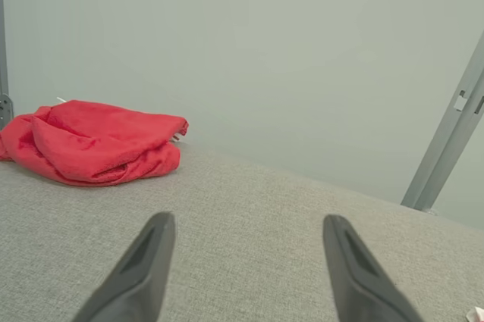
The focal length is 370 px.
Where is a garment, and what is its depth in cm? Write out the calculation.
Position in the image: (87, 143)
Opposite edges: (2, 129), (179, 160)
Size in the image = sqrt((179 - 2)^2 + (160 - 129)^2) = 180 px
Physical size ≈ 18.7 cm
Depth = focal length * physical size / size in the image = 370 * 18.7 / 180 = 38.4 cm
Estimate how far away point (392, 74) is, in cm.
70.9
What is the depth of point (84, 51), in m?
0.802
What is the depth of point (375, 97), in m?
0.733
